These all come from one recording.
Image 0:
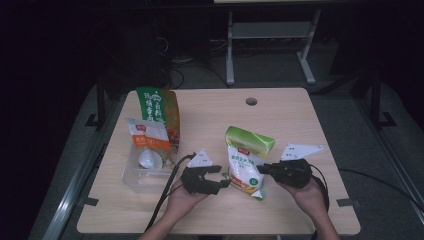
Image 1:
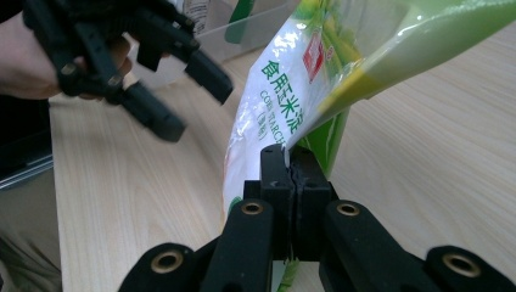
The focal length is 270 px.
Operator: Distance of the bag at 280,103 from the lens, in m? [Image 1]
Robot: 0.126 m
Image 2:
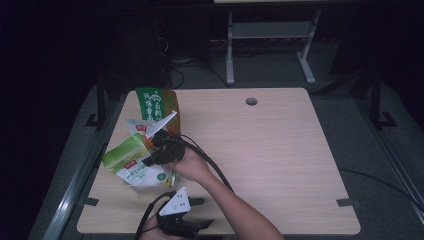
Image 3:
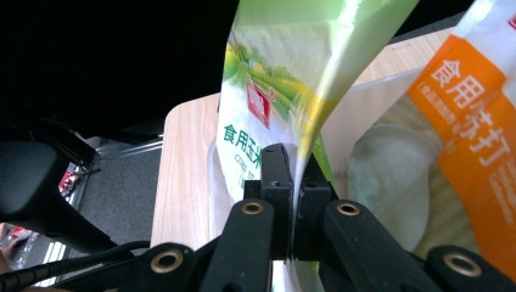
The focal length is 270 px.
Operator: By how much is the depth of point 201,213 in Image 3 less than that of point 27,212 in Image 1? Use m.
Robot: 0.078 m
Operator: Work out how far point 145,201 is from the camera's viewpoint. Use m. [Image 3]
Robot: 1.053 m
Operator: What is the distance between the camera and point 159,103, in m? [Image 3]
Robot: 0.972 m
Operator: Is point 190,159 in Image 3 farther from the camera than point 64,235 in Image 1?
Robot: Yes
